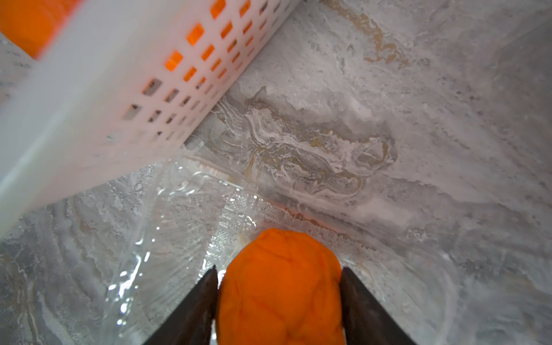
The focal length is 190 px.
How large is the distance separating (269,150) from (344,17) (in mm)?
99

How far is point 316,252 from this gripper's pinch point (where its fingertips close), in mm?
23

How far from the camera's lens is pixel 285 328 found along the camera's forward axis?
3.14 inches

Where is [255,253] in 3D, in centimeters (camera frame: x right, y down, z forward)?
(-1.0, 3.8, 9.5)

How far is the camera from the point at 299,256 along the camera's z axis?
9.3 centimetres

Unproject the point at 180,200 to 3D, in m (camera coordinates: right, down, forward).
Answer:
(-0.071, 0.022, 0.144)

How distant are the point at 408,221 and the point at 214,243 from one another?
0.434 ft

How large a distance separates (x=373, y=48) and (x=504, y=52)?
7.9 cm

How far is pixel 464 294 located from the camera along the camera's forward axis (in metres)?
0.121

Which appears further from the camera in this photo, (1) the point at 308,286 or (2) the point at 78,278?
(2) the point at 78,278

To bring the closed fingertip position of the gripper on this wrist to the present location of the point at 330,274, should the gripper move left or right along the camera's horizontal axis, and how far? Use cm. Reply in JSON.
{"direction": "right", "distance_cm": 2.6}

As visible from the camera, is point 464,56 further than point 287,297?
Yes

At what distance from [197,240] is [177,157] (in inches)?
2.31

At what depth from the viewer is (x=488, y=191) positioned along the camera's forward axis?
0.396ft

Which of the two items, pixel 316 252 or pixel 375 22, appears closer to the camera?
pixel 316 252

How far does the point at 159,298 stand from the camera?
14.4 centimetres

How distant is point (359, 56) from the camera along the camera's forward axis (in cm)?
13.1

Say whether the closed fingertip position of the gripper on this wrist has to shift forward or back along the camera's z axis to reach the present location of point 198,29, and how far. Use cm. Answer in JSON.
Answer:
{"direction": "back", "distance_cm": 3.1}

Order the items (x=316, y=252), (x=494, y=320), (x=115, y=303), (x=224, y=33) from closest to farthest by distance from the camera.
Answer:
(x=224, y=33), (x=316, y=252), (x=494, y=320), (x=115, y=303)

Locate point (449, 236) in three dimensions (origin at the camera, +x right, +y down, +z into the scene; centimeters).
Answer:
(11.1, 4.0, 12.3)

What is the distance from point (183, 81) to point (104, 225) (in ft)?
0.466

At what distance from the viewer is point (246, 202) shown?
0.452 ft

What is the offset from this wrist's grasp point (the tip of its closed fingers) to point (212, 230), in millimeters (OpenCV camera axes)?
(-46, -9, 45)

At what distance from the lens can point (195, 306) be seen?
73mm

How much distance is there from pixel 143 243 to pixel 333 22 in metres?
0.202

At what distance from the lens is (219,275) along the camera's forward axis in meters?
0.139

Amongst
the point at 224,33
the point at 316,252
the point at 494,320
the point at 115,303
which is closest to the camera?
the point at 224,33
